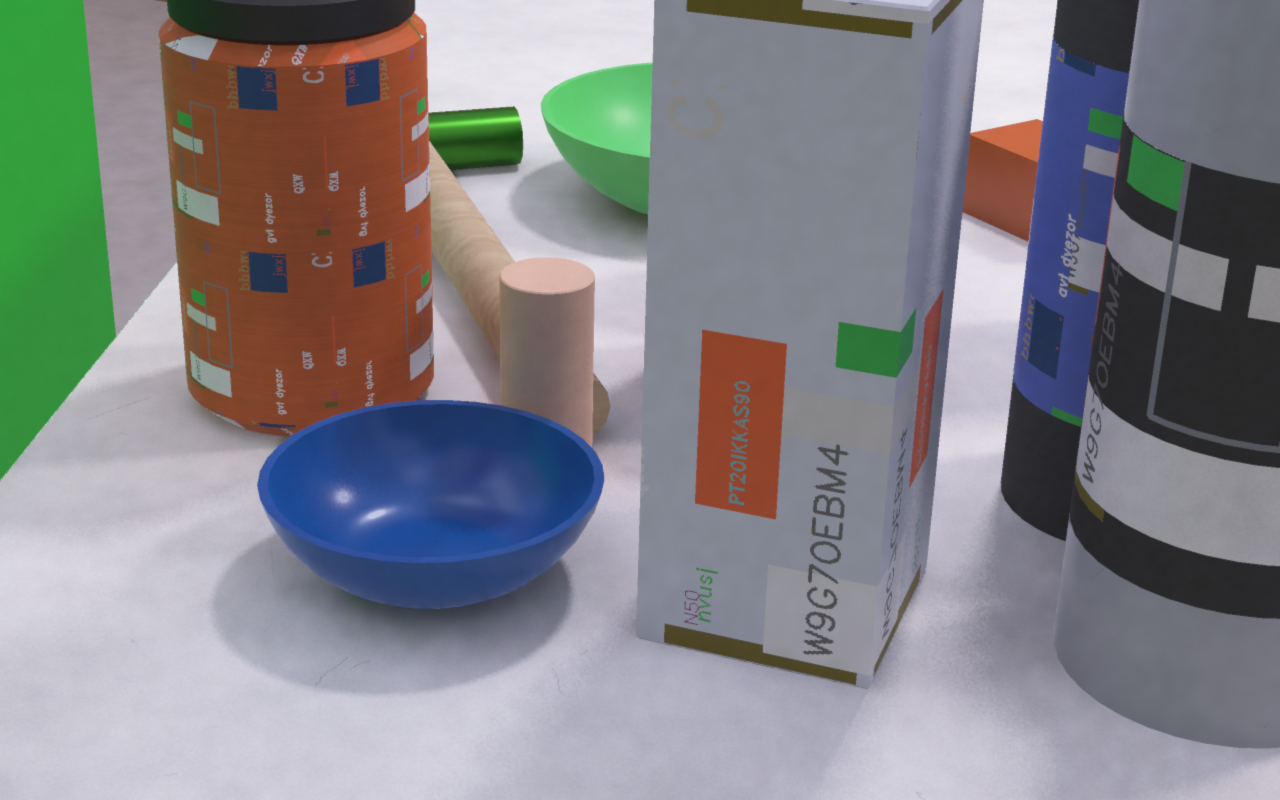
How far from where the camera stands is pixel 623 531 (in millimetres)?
621

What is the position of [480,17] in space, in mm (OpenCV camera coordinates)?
(-92, -221, 1156)

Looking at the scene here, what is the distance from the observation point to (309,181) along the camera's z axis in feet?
2.064

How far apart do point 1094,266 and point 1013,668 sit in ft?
0.394

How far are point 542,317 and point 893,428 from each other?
142mm

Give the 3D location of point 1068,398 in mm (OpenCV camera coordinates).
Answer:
(129, 0, 605)

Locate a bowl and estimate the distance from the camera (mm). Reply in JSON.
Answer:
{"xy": [431, 499], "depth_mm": 623}

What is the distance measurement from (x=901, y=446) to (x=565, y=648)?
4.39 inches

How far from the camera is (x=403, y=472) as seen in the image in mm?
626

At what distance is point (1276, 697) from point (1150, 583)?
1.75 inches

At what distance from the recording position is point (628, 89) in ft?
3.048

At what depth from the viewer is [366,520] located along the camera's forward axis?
0.613m

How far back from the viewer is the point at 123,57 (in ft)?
12.507

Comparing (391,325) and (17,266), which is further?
(17,266)

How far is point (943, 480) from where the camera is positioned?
0.657 metres

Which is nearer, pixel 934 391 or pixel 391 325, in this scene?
pixel 934 391

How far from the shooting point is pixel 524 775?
0.508 meters

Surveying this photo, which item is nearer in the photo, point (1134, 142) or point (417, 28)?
point (1134, 142)
